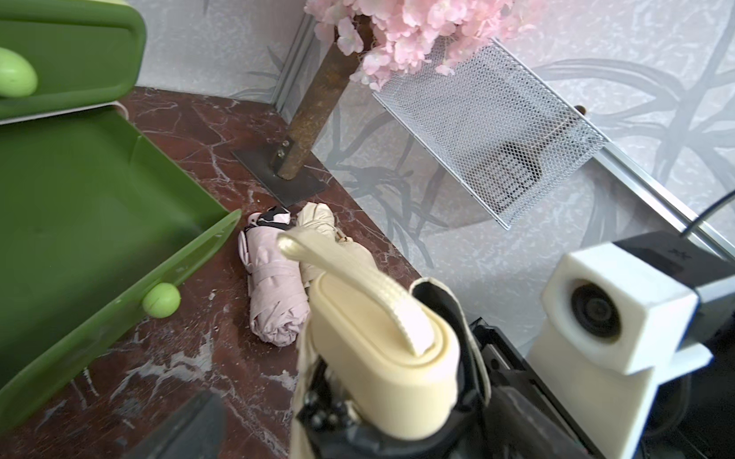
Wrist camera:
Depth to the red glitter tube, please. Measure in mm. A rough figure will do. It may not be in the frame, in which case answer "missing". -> missing
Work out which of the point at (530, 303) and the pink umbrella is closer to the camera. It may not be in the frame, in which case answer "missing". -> The pink umbrella
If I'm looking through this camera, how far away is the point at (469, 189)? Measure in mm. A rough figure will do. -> 534 mm
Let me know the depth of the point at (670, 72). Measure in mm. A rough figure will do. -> 473 mm
